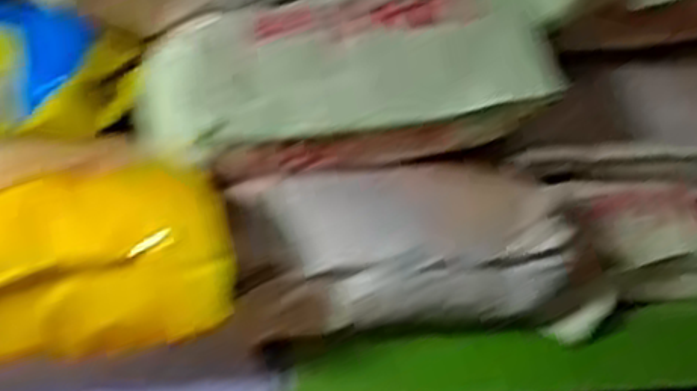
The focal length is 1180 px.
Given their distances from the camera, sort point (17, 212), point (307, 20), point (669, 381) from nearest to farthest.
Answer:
1. point (17, 212)
2. point (307, 20)
3. point (669, 381)

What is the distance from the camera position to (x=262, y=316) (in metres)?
0.54

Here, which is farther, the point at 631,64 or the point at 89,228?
the point at 631,64

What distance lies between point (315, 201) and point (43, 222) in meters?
0.13

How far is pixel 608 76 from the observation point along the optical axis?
0.64 metres

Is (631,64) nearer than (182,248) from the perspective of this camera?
No

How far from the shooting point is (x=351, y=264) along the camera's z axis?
0.53m

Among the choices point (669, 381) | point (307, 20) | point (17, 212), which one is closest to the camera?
point (17, 212)

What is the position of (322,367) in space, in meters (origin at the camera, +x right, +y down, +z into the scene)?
(-0.012, 0.083, 0.571)

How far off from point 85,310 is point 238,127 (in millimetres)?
102

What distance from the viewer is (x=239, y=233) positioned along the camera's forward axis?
1.730ft

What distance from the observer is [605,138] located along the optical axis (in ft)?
2.06

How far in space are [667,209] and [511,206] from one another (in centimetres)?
10.4

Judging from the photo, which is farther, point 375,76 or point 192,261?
point 375,76

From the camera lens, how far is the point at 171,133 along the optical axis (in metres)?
0.53

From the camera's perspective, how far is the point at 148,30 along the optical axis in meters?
0.53

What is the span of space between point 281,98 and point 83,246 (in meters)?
0.11

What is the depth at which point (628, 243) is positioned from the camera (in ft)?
2.01

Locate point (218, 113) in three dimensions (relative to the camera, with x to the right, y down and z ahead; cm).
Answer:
(-5.6, -3.5, 50.4)

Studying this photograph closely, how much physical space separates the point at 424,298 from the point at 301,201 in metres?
0.07

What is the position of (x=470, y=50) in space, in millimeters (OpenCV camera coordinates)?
(55, -66, 542)

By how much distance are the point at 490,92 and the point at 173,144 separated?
143 mm

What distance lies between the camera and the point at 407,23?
20.69 inches
